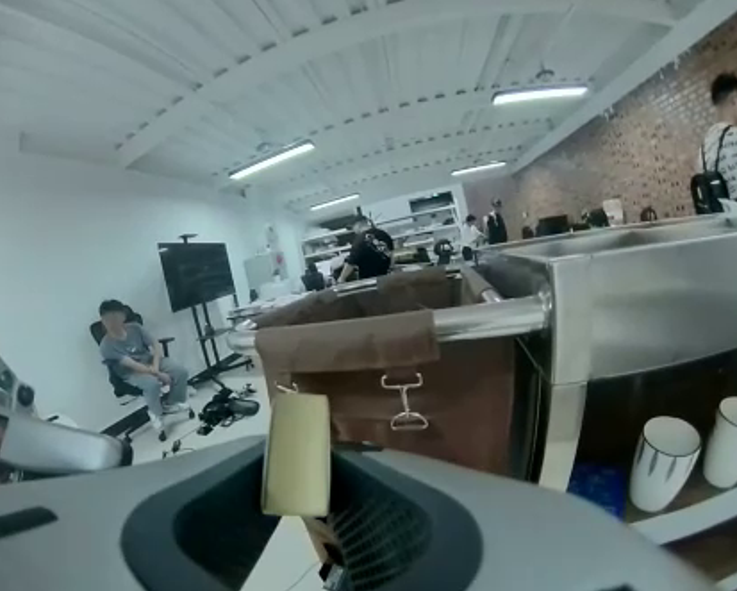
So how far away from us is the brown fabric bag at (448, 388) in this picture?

~22.7 cm.

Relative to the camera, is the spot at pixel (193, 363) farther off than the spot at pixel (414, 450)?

Yes.

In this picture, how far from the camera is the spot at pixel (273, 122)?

~283.8 cm.

